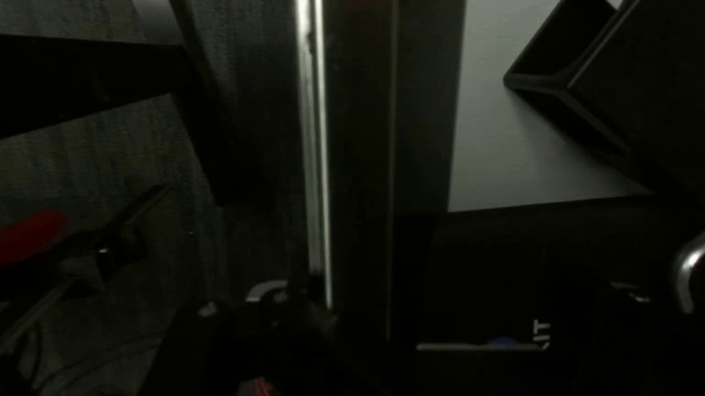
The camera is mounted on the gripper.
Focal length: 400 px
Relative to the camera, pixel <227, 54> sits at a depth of 857 mm.
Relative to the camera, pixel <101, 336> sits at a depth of 1102 mm.
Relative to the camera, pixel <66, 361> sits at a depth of 1118 mm.
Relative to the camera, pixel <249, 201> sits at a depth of 984 mm.
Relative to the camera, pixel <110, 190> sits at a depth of 948 mm.
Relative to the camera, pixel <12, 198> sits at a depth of 941 mm.
